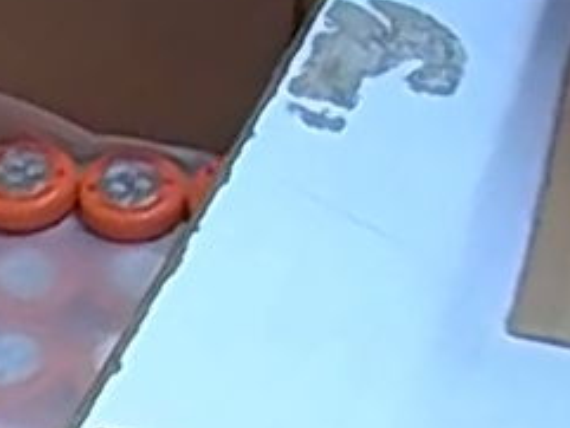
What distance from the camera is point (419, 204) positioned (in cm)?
33.1

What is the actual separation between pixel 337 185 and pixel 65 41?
59.8 centimetres

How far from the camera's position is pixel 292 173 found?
1.103 ft

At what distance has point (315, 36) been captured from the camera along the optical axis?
0.375 metres

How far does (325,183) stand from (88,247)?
1.933 feet

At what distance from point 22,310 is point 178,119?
0.155m

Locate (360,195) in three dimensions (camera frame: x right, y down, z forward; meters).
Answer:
(0.018, -0.004, 0.333)

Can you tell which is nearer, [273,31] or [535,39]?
[535,39]

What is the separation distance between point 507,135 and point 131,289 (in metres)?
0.562

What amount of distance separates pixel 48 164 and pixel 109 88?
64 mm

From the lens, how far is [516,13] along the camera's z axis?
0.381 meters

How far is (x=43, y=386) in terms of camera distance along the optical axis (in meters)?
0.826

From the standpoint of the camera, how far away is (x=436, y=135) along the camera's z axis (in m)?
0.347

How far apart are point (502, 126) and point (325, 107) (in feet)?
0.144

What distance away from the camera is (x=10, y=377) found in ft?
2.724

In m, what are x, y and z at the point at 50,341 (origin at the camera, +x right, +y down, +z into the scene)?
(-0.137, 0.075, 0.845)

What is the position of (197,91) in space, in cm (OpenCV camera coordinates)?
(-5.5, -7.8, 89.9)

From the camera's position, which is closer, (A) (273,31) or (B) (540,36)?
(B) (540,36)

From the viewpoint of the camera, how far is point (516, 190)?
0.332m

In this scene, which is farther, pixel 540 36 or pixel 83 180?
pixel 83 180

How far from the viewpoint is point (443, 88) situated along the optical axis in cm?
35.7
